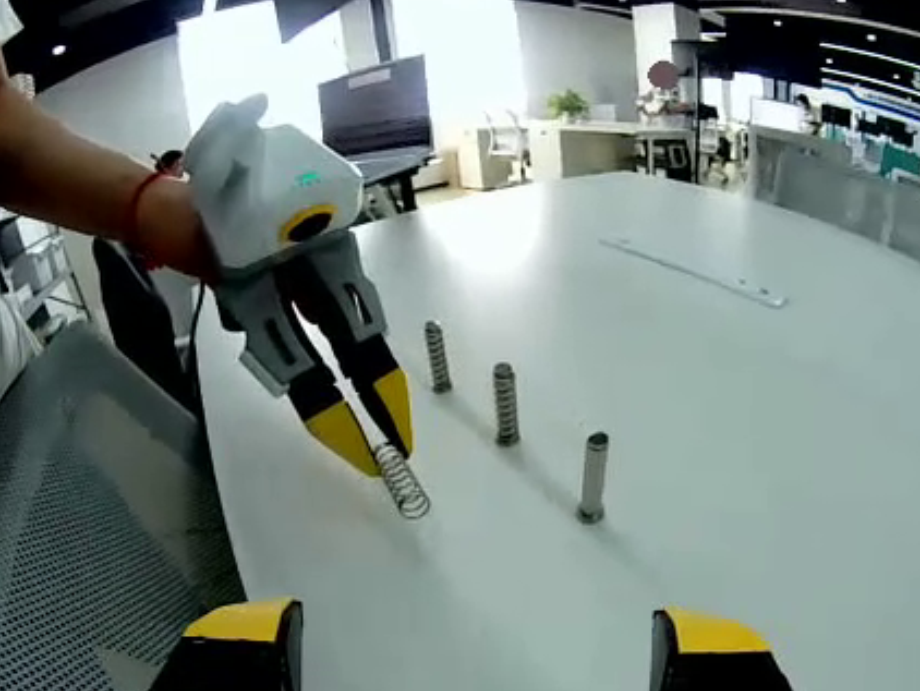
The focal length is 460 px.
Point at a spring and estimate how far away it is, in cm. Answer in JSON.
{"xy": [406, 493], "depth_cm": 23.7}
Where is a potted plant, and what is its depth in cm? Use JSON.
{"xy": [565, 105], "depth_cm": 390.9}
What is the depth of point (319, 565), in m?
0.243
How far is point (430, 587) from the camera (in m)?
0.227
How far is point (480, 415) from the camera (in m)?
0.342
